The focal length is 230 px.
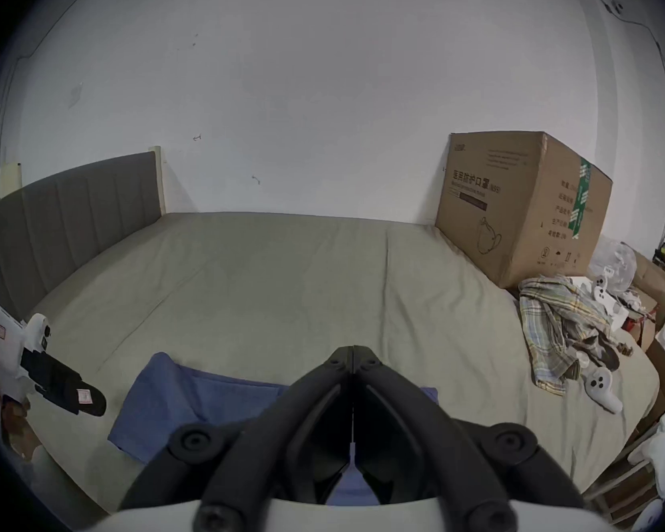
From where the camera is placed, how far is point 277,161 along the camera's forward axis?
3.165 feet

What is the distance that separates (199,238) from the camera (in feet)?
2.461

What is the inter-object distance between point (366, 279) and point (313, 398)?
1.694ft

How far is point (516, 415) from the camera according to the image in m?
0.227

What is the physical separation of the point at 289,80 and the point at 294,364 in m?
1.087

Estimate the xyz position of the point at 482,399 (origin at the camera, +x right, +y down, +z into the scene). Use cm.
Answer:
(23.2, 21.9, 26.9)

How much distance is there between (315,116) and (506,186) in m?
0.825

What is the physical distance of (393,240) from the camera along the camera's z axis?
84.2 cm

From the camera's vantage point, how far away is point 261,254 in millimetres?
671

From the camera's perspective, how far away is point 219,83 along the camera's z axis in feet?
2.513

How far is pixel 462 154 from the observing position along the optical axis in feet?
2.621

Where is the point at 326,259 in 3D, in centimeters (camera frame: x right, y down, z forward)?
(-1.8, -1.9, 66.4)

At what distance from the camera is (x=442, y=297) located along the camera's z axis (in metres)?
0.524

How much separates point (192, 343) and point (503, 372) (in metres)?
0.568

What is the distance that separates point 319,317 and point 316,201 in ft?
2.432

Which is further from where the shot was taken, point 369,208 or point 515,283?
point 369,208

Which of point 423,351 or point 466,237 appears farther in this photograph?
point 466,237

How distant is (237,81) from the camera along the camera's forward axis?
76.8 centimetres

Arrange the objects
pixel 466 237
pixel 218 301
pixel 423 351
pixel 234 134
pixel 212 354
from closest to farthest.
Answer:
pixel 212 354 → pixel 423 351 → pixel 218 301 → pixel 466 237 → pixel 234 134

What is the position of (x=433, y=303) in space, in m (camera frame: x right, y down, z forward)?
(0.235, 0.092, 0.495)

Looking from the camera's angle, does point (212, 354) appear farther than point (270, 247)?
No

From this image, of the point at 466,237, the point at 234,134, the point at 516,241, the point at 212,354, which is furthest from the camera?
the point at 234,134

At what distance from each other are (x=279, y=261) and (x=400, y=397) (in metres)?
0.599
